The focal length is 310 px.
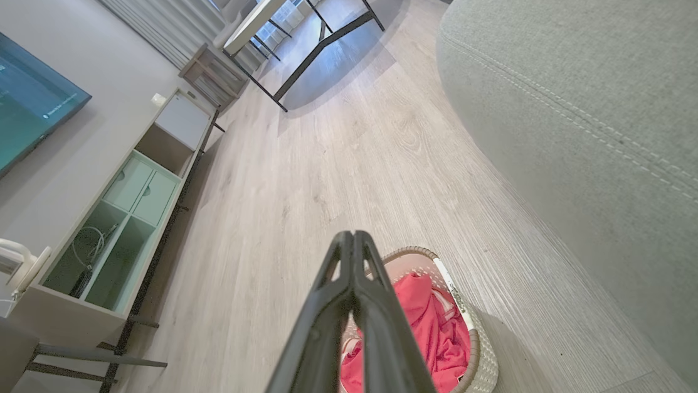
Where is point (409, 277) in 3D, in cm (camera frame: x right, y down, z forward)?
(9.9, 13.3, 50.6)

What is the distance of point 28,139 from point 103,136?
0.549 m

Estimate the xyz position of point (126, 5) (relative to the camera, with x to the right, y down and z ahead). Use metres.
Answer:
(-2.539, -2.178, 3.397)

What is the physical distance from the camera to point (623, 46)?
21.0 centimetres

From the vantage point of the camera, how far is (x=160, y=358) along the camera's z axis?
4.098 feet

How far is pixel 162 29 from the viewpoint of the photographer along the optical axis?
3583 mm

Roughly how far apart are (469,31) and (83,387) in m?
2.171

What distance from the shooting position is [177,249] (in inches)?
72.50

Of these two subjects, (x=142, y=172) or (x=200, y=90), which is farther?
(x=200, y=90)

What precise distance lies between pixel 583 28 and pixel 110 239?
198.9 centimetres

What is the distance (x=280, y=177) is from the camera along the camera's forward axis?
1.409 meters

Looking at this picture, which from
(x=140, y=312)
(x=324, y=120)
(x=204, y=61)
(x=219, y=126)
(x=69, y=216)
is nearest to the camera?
(x=324, y=120)

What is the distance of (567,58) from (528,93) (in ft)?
0.130

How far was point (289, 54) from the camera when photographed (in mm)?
2869

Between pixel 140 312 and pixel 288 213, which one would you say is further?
pixel 140 312

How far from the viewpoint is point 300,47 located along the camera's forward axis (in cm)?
268.1

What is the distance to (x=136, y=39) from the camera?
3.590 meters

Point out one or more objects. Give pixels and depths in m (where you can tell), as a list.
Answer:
- dark-legged table (300, 21)
- basket (480, 357): 0.353 m
